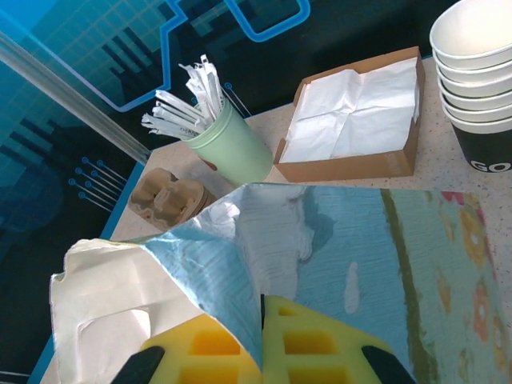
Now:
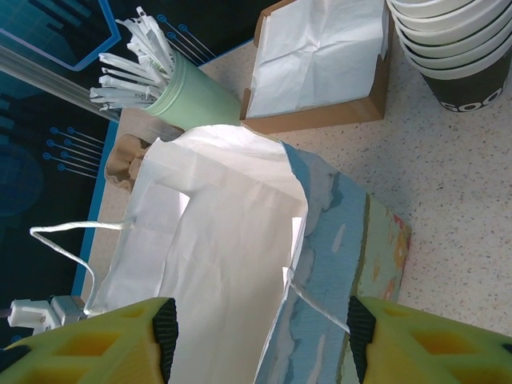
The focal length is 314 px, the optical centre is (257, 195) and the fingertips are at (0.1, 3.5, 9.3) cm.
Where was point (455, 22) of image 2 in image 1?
[496, 76]
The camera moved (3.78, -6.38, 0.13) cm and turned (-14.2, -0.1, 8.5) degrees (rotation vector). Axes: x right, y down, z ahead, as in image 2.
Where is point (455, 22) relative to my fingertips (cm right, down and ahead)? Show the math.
Same point in image 1: (496, 76)
Lens distortion: small
With the camera's turn undone = (496, 76) rotated by (14.2, 0.1, -8.5) degrees = (505, -67)
Disparity in y = -67 - 22 = -89 px
Pixels from centre = -67 - 195 = -262 px
Depth = (focal length * move down - pixels from centre * move ahead) / disparity = (314 * (-6.38) - (-262) * 0.13) / (-89) = (-2003.32 - (-34.06)) / (-89) = -1969.26 / (-89) = 22.1 cm
Right of the camera ~ 14.2 cm
Down from the camera ~ -12.3 cm
Offset = (right, down, depth) - fingertips = (14.2, -12.3, 22.1) - (0.1, 3.5, 9.3) = (14.1, -15.8, 12.8) cm
Between the fingers? no
